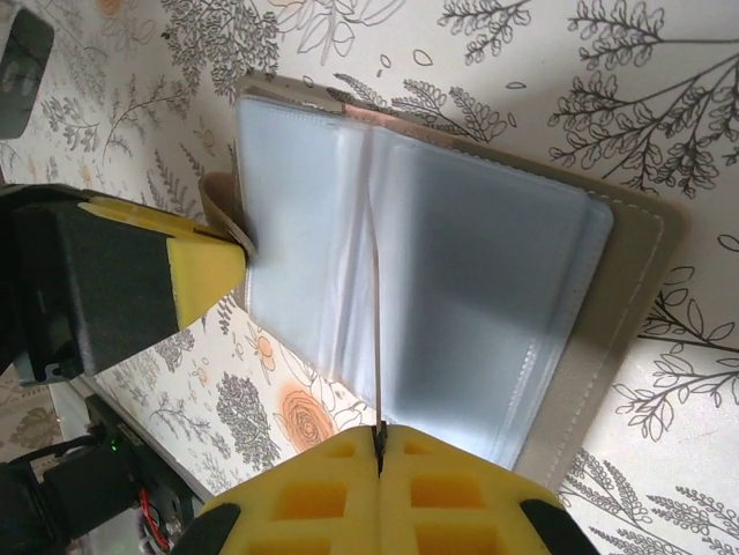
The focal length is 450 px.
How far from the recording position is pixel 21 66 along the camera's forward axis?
0.494ft

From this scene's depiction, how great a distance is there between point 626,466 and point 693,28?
0.101m

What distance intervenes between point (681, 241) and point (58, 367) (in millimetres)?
194

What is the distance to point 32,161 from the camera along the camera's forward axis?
40.3cm

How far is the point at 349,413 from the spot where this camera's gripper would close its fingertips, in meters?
0.097

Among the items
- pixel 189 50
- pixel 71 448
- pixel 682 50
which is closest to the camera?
pixel 682 50

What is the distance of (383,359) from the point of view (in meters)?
0.157

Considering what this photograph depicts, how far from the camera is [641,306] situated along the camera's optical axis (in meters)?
0.103

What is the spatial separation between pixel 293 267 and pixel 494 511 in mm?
129

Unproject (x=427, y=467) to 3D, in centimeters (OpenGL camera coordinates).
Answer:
(0.9, -3.1, -7.3)

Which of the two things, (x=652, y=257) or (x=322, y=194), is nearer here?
(x=652, y=257)

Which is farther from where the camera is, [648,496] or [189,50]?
[189,50]

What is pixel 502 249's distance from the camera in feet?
0.387

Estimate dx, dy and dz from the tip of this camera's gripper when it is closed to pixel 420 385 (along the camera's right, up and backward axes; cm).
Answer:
(1.5, 0.0, -5.7)

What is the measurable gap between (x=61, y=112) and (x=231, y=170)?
216 millimetres

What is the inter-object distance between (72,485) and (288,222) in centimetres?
33.7

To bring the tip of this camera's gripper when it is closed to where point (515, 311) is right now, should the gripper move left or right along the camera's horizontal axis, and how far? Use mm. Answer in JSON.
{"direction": "right", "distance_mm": 37}

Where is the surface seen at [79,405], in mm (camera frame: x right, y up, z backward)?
(-339, -147, -514)

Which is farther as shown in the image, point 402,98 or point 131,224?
point 131,224

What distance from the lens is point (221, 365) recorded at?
0.837ft

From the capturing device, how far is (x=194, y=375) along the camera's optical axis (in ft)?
0.930

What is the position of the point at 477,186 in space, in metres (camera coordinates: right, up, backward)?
(0.027, 0.024, -0.118)

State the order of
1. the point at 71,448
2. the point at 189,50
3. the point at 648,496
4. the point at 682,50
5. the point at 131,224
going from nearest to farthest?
the point at 682,50
the point at 648,496
the point at 131,224
the point at 189,50
the point at 71,448

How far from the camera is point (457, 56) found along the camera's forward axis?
118 millimetres

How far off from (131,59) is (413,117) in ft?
0.611

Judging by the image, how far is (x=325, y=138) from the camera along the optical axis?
0.146 metres

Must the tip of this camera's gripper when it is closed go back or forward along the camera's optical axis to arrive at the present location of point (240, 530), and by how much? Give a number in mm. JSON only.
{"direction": "back", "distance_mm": 35}
